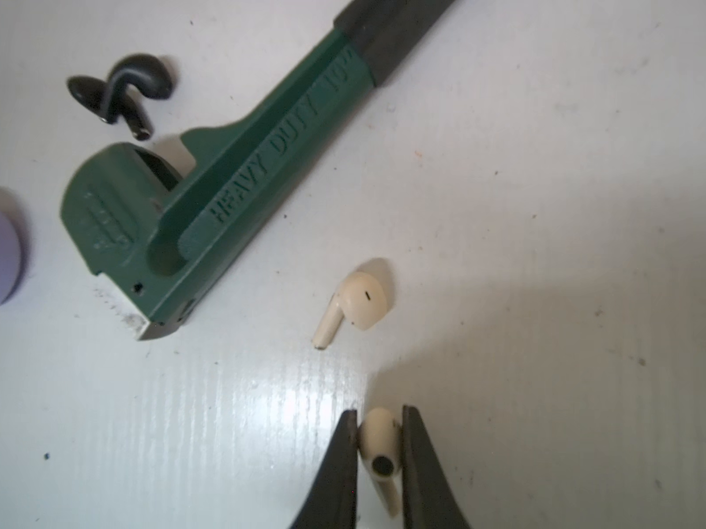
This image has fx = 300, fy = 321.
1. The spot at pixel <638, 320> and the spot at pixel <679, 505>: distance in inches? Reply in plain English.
Close to 2.0 inches.
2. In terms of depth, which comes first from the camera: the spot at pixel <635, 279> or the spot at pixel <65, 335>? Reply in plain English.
the spot at pixel <635, 279>
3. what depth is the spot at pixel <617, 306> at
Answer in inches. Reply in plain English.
About 3.3 inches from the camera.
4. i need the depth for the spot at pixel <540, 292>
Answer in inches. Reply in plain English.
It's 3.6 inches away.
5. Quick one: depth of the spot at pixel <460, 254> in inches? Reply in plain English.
I'd say 3.9 inches.
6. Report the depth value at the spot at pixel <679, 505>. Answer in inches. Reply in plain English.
I'd say 3.1 inches.
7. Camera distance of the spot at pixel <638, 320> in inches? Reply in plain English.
Roughly 3.3 inches from the viewpoint.
